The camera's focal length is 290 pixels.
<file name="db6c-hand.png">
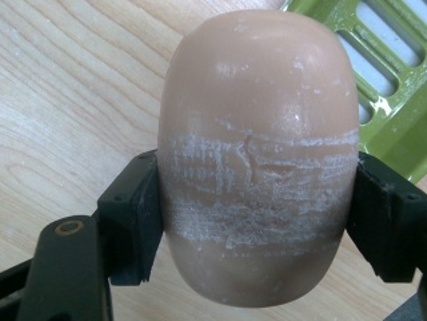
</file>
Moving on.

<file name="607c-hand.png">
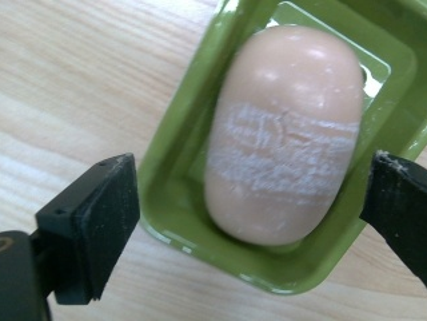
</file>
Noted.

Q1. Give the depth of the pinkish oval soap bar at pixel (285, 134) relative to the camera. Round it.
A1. 11cm from the camera.

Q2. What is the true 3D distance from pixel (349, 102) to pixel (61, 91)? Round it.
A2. 13cm or so.

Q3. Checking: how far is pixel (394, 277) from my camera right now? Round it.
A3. 16cm from the camera.

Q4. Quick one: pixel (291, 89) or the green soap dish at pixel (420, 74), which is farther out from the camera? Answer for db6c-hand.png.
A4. Probably the green soap dish at pixel (420, 74).

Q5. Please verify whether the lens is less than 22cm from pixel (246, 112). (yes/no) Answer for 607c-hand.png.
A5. yes

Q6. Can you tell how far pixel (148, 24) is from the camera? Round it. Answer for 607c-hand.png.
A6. The depth is 13cm.

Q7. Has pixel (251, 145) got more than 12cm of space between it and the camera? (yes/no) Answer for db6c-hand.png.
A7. no

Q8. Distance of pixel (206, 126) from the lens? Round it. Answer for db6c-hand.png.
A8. Estimated at 7cm.

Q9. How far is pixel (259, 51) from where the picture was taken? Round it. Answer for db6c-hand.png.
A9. The depth is 7cm.

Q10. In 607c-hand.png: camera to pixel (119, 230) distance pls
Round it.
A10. Somewhere near 9cm.

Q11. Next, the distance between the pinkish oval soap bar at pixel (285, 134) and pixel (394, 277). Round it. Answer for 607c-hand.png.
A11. The distance is about 12cm.

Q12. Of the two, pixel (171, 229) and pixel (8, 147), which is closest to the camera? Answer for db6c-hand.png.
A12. Pixel (171, 229) is the nearer one.

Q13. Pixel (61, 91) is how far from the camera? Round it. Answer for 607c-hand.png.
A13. Depth: 15cm.

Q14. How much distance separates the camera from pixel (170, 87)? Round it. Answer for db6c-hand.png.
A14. About 8cm.

